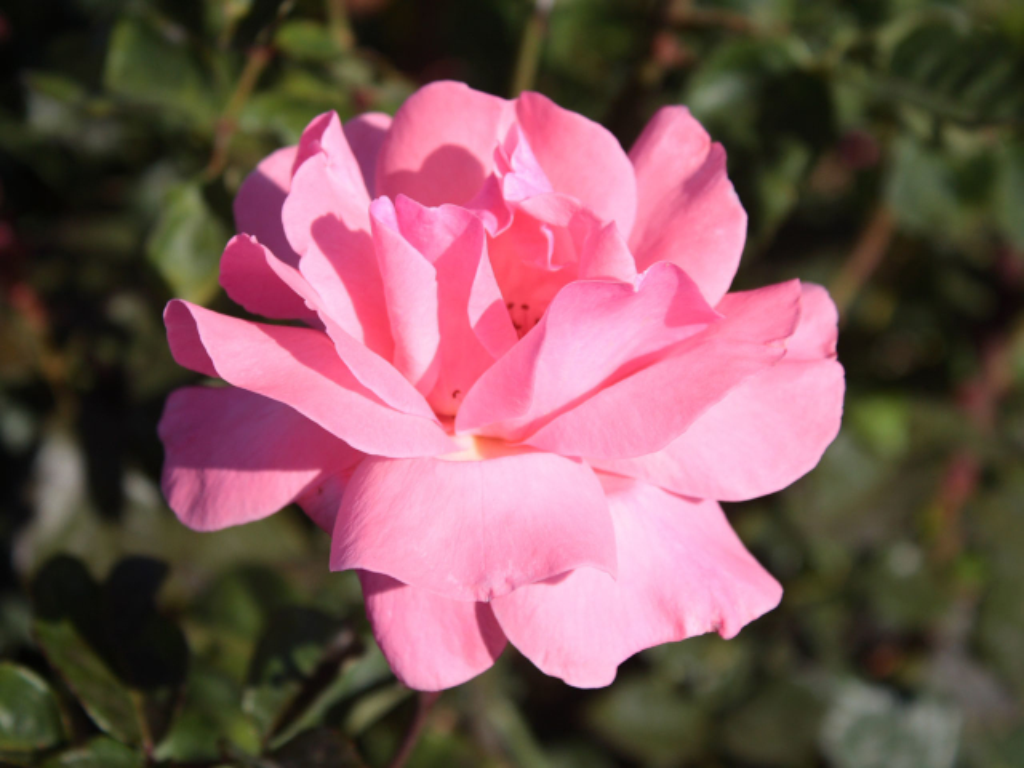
How far is the blurred green leaf located at (92, 682) from where the picture was taken? (in mm) Leave out the unit.

192

The outer petal located at (645, 588) — depth? (in mm) Leave out the unit.

170

